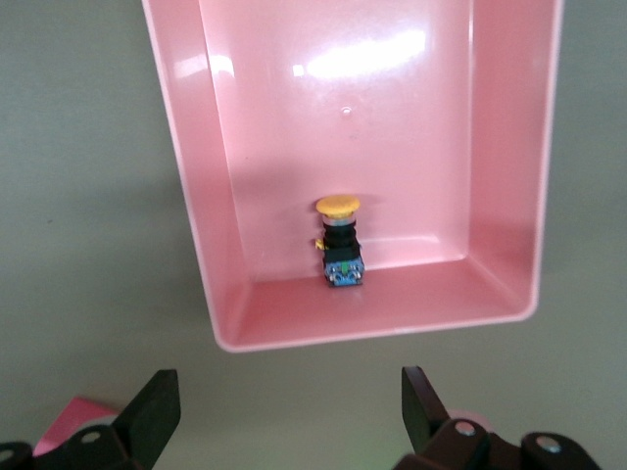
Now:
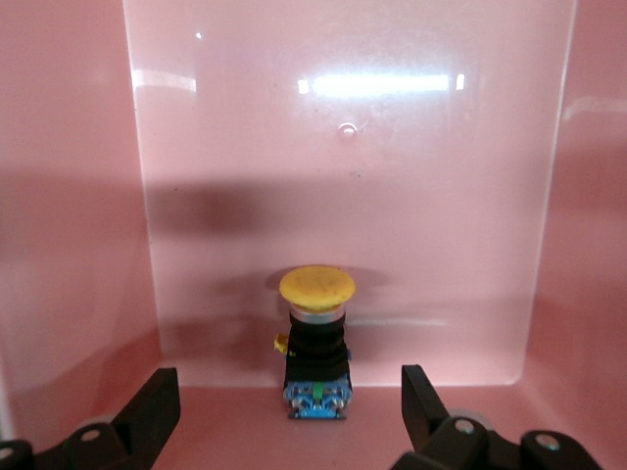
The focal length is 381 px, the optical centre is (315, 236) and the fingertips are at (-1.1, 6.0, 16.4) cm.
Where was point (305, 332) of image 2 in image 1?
[334, 232]
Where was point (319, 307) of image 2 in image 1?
[341, 215]
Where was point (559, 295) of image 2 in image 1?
[482, 197]
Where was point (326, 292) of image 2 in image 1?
[344, 205]
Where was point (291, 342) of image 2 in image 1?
[325, 241]
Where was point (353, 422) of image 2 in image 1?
[367, 286]
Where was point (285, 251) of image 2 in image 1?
[316, 188]
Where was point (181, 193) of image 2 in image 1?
[250, 163]
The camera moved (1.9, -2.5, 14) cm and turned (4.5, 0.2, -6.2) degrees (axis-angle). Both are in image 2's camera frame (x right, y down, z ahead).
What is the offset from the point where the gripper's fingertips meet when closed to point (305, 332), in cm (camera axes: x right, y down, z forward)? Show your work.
Same point in image 1: (334, 232)
Lens distortion: small
Without the rotation = (334, 232) rotated by (-4.5, -0.2, 6.2) degrees = (331, 264)
Shift in y = 264 - 332 = -68 px
Pixels from centre = 264 - 236 = 28 px
Depth = (focal length * move down - pixels from centre * move ahead) / shift = (381 * (-2.5) - 28 * 14) / (-68) = (-952.5 - 392) / (-68) = -1344.5 / (-68) = 19.8 cm
Right of the camera = (x - centre x) * depth / focal length = (305 - 315) * 19.8 / 381 = -0.5 cm
Down from the camera = (y - centre y) * depth / focal length = (332 - 236) * 19.8 / 381 = 5.0 cm
From the fingertips = (right, down, depth) - fingertips = (-0.5, 5.0, 19.8) - (-1.1, 6.0, 16.4) = (0.6, -1.0, 3.4) cm
Between the fingers? no
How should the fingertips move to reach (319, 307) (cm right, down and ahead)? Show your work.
Same point in image 1: (341, 215)
Lens distortion: small
Without the rotation = (341, 215) rotated by (-4.5, -0.2, 6.2) degrees = (340, 248)
Shift in y = 248 - 307 = -59 px
Pixels from centre = 248 - 236 = 12 px
Depth = (focal length * move down - pixels from centre * move ahead) / shift = (381 * (-2.5) - 12 * 14) / (-59) = (-952.5 - 168) / (-59) = -1120.5 / (-59) = 19.0 cm
Right of the camera = (x - centre x) * depth / focal length = (319 - 315) * 19.0 / 381 = 0.2 cm
Down from the camera = (y - centre y) * depth / focal length = (307 - 236) * 19.0 / 381 = 3.5 cm
From the fingertips = (right, down, depth) - fingertips = (0.2, 3.5, 19.0) - (-1.1, 6.0, 16.4) = (1.3, -2.5, 2.6) cm
Between the fingers? no
